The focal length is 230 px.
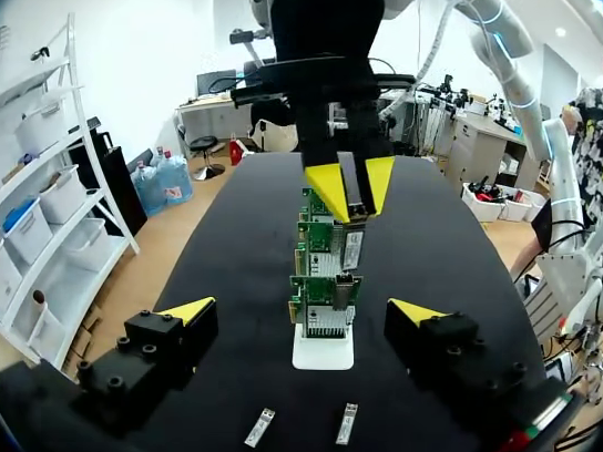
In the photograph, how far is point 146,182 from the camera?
1.615 m

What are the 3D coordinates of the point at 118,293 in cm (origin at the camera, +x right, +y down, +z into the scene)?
(-120.6, 45.8, 114.2)

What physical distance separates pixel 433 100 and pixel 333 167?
8.717 feet

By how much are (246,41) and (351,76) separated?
0.315 feet

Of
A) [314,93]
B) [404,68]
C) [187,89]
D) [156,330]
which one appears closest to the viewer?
[156,330]

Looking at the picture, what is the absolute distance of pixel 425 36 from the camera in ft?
6.197

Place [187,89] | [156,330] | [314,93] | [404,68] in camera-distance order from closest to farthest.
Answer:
[156,330] → [314,93] → [404,68] → [187,89]

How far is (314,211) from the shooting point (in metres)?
0.335

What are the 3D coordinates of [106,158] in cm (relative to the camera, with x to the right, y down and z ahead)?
(-137.6, -45.6, 117.0)

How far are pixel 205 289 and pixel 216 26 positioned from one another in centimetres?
341.9

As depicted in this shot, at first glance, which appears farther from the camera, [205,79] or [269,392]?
[205,79]

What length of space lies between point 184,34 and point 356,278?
11.278 ft

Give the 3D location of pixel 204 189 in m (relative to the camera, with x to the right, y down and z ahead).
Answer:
(-0.924, -0.338, 2.071)

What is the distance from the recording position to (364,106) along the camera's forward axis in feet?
0.452

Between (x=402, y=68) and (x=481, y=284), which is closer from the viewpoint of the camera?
(x=481, y=284)

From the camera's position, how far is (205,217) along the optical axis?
51.8cm

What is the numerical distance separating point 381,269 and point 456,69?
10.737 ft

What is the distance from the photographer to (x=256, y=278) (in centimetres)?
38.5

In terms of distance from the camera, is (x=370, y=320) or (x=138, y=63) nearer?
(x=370, y=320)

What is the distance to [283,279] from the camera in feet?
1.253

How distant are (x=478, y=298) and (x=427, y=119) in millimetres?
2693

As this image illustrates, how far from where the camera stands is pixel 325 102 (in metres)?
0.138

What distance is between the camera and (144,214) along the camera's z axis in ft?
5.494
